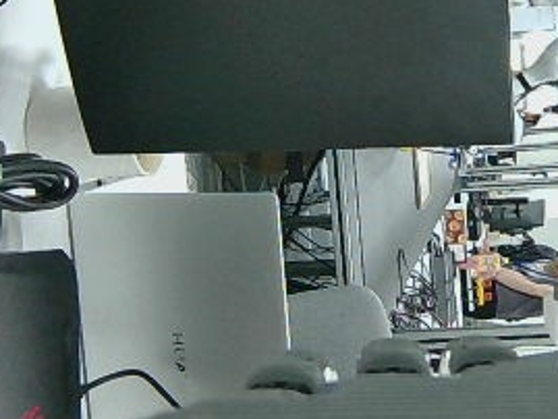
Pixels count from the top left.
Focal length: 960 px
Prompt: Which object has the greater depth, the point at x=187, y=21 or the point at x=142, y=291?
A) the point at x=187, y=21 B) the point at x=142, y=291
Response: B

Prompt: Give me the range from the camera to the point at x=38, y=233.
A) 155 centimetres B) 85 centimetres
Response: B

Prompt: Which of the point at x=243, y=272 and the point at x=148, y=162 is the camera farther from?
A) the point at x=243, y=272 B) the point at x=148, y=162
Response: B

Prompt: Which is further into the scene, the point at x=332, y=123 or the point at x=137, y=376?
A) the point at x=332, y=123 B) the point at x=137, y=376
Response: B

Prompt: how far between the point at x=187, y=21 and the point at x=137, y=376
A) 31 centimetres B) 15 centimetres
Response: A

